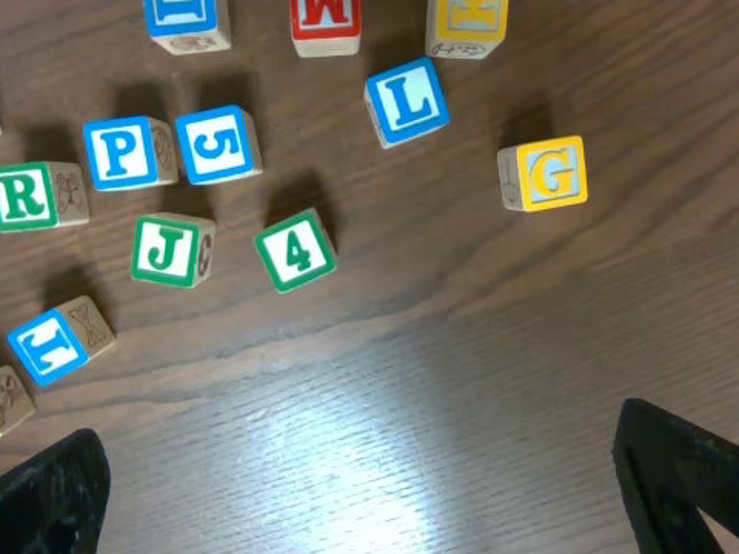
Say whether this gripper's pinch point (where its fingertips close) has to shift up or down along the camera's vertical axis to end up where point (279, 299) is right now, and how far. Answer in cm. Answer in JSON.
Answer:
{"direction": "up", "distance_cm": 2.3}

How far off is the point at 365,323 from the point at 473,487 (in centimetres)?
11.5

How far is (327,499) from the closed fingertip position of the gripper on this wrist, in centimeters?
21.3

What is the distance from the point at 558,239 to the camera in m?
0.265

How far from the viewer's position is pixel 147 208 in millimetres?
251

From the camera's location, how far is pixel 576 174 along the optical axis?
22.8 cm

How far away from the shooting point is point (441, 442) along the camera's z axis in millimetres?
283

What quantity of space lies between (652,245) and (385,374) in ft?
0.512

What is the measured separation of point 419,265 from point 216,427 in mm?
144

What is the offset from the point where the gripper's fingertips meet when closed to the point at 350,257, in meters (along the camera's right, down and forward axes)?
(-0.005, -0.044, 0.166)

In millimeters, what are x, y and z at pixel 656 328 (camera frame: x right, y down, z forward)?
(155, 28, 277)

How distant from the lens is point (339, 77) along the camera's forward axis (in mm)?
245

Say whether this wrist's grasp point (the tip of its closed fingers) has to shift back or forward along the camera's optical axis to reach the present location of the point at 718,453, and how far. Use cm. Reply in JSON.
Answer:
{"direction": "back", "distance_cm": 2.2}

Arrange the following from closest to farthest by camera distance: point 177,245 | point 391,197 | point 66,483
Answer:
1. point 66,483
2. point 177,245
3. point 391,197

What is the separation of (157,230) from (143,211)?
0.036 metres

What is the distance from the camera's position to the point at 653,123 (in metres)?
0.257

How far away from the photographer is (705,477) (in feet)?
0.241

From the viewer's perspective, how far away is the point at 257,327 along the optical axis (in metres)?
0.265

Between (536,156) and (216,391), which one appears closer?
(536,156)

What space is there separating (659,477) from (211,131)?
203 mm

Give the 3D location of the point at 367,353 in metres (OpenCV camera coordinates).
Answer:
(-0.002, 0.041, 0.271)

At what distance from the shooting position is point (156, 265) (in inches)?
8.93

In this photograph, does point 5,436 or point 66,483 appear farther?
point 5,436

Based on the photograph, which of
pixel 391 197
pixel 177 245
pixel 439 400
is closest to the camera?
pixel 177 245

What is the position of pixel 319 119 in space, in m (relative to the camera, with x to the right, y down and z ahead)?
(-0.025, -0.079, 0.248)

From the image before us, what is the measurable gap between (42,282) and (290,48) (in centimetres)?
17.8

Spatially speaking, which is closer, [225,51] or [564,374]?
[225,51]
